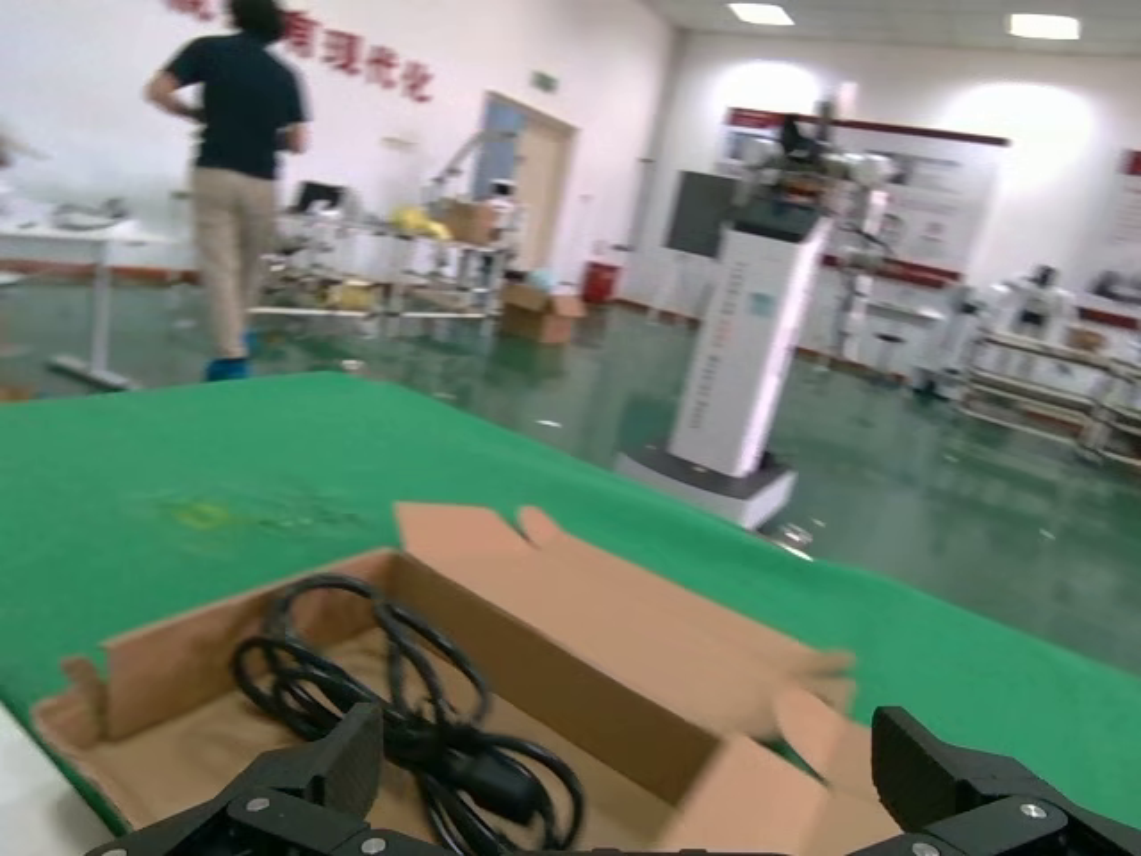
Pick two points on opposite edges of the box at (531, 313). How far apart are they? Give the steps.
Physical span ≈ 62.0 cm
Edge pixels: (503, 307), (576, 323)
Span in pixels = sqrt((576 - 503)^2 + (323 - 307)^2) = 75 px
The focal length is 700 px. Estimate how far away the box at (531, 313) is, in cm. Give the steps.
Distance from the camera = focal length * physical span / span in pixels = 700 * 62.0 / 75 = 578.7 cm
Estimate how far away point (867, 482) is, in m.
3.73
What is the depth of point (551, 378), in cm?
455.8
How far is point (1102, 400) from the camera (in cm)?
532.3
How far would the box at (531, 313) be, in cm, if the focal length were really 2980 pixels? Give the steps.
Distance from the camera = focal length * physical span / span in pixels = 2980 * 62.0 / 75 = 2463.5 cm
